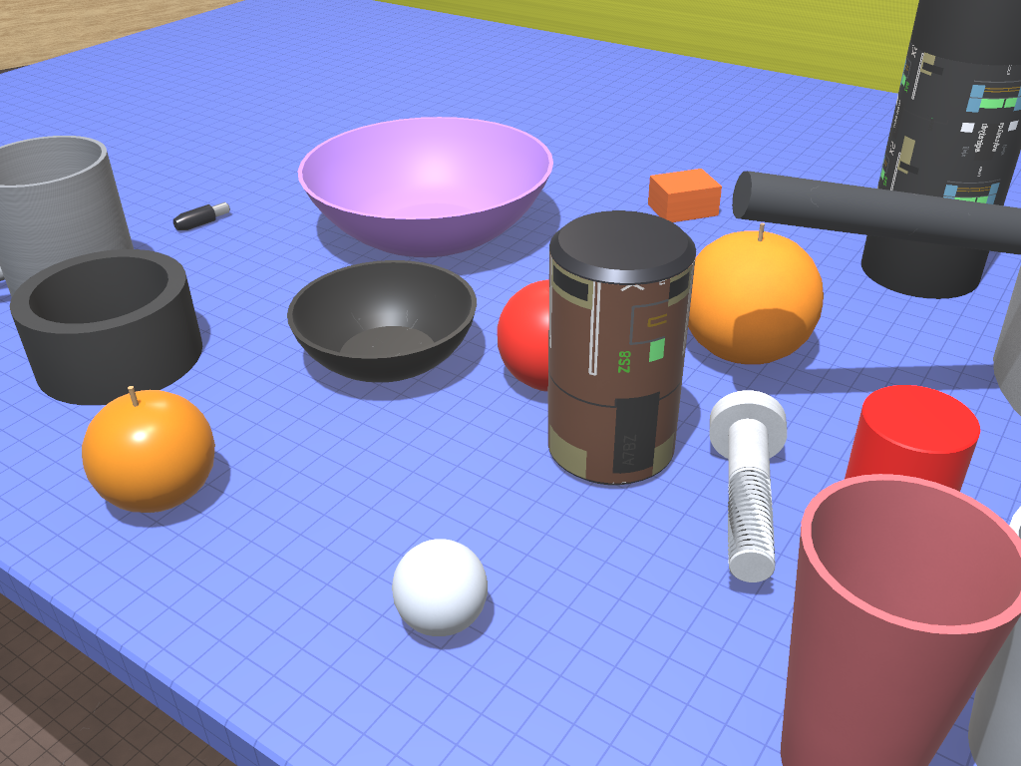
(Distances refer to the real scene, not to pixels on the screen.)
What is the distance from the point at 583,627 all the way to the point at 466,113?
24.37 inches

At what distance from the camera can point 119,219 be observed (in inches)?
24.24

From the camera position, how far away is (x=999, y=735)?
332mm

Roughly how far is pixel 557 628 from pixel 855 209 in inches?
9.04

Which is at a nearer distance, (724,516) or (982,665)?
(982,665)

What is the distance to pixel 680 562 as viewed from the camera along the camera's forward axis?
1.438 ft

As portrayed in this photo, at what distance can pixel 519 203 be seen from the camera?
25.07 inches

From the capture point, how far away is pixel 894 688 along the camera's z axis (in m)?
0.28

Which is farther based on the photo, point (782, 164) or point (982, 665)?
point (782, 164)

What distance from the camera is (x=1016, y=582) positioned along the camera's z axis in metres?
0.28

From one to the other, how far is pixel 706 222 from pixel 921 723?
1.563ft

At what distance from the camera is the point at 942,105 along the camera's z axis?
21.92 inches

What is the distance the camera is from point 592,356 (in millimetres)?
435

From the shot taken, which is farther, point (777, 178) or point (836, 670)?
point (777, 178)

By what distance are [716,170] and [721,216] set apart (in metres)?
0.09

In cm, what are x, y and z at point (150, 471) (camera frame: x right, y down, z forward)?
(-16.4, 4.0, 43.8)

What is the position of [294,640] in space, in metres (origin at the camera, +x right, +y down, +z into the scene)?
(-0.091, 0.108, 0.405)
